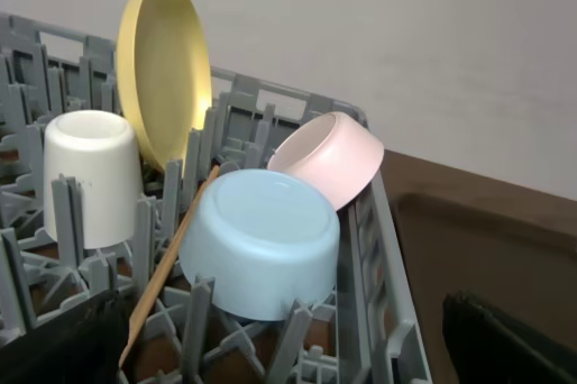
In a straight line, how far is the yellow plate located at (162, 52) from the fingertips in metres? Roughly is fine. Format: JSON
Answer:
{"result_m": 0.34}
